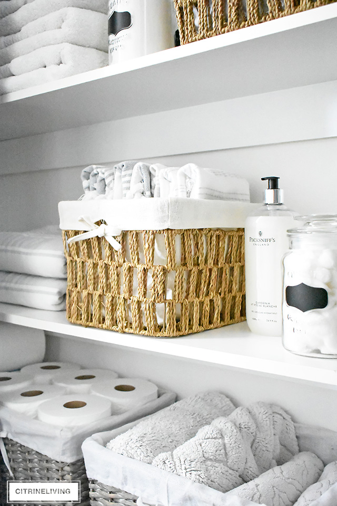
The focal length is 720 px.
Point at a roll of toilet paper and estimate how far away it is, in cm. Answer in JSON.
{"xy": [74, 409], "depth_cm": 118.1}
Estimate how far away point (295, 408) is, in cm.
119.3
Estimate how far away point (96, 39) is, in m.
1.233
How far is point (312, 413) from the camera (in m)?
1.174
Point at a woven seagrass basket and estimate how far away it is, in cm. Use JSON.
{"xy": [153, 285], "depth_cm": 102.6}
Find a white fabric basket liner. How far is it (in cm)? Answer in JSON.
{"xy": [155, 213], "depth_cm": 100.7}
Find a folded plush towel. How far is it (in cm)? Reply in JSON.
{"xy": [233, 448], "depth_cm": 104.3}
